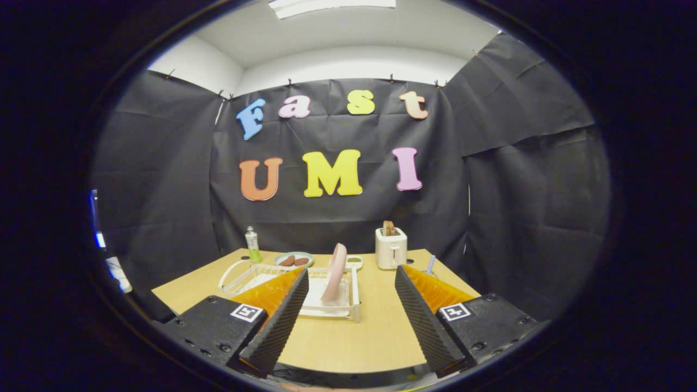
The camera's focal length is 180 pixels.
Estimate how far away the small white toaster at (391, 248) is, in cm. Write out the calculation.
Physical span ≈ 12.7 cm
Opposite edges: (375, 249), (406, 248)
Span in the image = √((406 - 375)² + (249 - 248)²) = 31 px
Depth = focal length × physical span / span in the image = 180 × 12.7 / 31 = 73.7 cm
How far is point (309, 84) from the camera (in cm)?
99.9
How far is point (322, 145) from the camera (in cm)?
102.1
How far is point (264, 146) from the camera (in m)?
0.995
